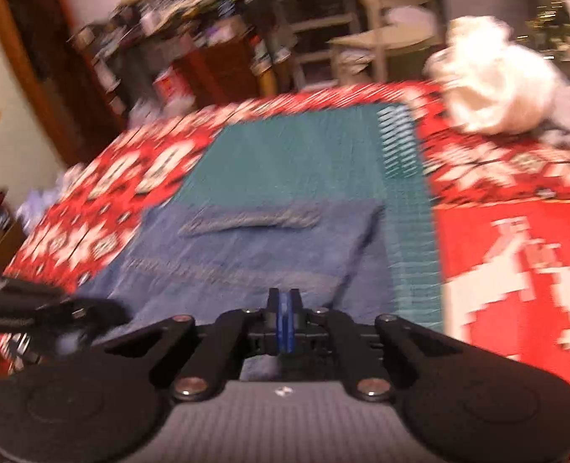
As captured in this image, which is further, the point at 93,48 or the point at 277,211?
the point at 93,48

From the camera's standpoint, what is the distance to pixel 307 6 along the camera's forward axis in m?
1.512

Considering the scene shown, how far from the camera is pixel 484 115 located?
0.283 meters

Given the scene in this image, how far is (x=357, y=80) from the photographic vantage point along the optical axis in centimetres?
156.6

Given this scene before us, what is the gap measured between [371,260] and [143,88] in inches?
102.84

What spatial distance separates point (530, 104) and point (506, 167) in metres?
0.083

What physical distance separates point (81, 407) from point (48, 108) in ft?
6.648

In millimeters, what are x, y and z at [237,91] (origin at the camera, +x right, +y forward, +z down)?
(-294, 1762, -856)

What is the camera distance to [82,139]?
2479 mm

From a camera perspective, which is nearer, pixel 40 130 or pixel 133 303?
pixel 133 303

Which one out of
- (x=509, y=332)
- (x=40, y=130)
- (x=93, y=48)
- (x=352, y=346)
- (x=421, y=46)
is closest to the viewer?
(x=352, y=346)

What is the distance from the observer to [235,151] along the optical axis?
41.9 cm

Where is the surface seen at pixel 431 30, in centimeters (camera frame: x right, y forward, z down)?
(73.4, 118.1, -98.9)

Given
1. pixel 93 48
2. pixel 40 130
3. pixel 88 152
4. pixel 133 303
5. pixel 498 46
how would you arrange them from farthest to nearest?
pixel 88 152 > pixel 93 48 > pixel 40 130 > pixel 498 46 > pixel 133 303

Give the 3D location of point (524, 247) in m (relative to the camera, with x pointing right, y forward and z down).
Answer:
(0.190, 0.193, 0.015)

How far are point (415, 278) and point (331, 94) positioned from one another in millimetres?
391

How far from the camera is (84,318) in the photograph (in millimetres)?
178

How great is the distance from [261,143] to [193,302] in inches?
10.68

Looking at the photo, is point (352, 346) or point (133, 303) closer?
point (352, 346)

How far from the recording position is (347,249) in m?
0.209

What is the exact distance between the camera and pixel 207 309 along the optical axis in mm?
200

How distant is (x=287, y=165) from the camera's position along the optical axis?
359 mm

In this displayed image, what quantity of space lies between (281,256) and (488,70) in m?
0.306
